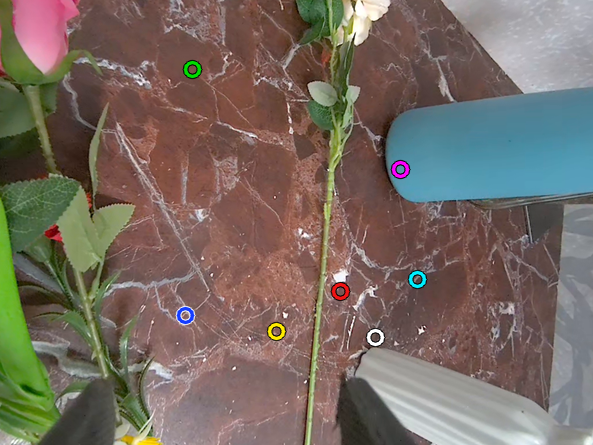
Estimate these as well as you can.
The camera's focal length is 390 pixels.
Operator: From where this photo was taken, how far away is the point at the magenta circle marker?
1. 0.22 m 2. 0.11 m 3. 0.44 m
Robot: 3
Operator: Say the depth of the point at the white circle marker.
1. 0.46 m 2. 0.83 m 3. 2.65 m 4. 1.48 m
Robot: 1
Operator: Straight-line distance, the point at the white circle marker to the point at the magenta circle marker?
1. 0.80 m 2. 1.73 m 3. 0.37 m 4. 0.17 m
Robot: 4
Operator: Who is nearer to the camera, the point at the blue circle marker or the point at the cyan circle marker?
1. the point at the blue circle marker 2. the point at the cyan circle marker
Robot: 1
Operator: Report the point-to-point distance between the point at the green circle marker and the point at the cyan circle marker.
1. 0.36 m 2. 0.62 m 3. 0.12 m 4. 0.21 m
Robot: 1
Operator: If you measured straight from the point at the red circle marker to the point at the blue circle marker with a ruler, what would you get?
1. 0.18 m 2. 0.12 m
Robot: 1
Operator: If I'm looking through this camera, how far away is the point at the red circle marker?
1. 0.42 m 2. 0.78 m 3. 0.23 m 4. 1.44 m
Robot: 1
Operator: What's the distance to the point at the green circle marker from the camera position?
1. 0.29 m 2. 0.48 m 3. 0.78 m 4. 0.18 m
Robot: 1
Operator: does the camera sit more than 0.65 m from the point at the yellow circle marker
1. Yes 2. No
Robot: 2
